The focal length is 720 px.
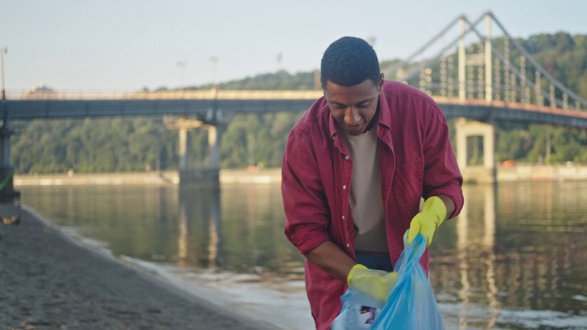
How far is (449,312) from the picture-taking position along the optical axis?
848cm

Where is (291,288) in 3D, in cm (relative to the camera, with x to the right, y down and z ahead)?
(-3, 190, 1114)

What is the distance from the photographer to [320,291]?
2981 mm

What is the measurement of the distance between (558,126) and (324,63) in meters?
68.8

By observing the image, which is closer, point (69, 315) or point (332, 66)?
point (332, 66)

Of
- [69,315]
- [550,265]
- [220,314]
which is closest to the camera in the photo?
[69,315]

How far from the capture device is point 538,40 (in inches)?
2876

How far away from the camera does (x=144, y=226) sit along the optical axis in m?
26.3

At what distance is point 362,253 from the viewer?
2971mm

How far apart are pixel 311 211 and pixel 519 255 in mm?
12407

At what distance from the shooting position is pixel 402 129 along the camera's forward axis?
2.84 meters

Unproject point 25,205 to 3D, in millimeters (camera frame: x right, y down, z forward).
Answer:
(-15585, 2360, 43182)

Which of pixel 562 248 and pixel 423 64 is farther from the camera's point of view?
pixel 423 64

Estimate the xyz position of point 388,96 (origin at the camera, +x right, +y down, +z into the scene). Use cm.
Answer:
(38, -28, 291)

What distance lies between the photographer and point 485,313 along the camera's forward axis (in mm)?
8341

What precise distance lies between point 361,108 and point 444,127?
41 centimetres

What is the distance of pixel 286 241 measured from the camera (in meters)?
19.0

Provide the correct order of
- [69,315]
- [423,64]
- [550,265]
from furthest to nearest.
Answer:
[423,64] → [550,265] → [69,315]

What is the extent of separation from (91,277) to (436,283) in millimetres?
5060

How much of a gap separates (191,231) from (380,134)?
21293mm

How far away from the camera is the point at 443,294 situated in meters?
9.85

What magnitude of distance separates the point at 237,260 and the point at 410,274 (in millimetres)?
12926

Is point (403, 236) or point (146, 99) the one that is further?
point (146, 99)
